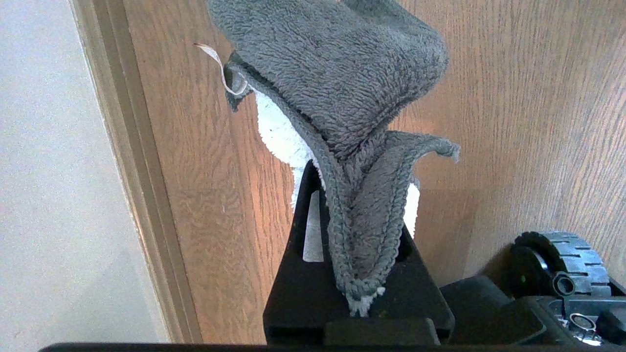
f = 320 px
Relative to the camera, pixel <506, 85> sits at a depth of 17.2 in.
Relative to the camera, pixel <247, 128> sits at a depth of 18.5 in.
Relative to the camera, pixel <583, 92> sits at a depth of 17.2 in.
Relative to the camera, pixel <68, 220> sits at a depth of 13.4 in.
Relative to the camera, pixel <149, 82> sits at a depth of 17.5 in.
